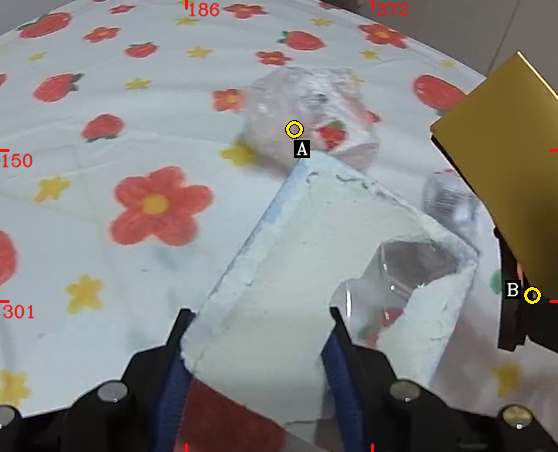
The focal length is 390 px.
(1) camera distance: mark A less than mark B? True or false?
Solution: false
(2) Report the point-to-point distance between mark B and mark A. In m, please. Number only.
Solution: 0.166
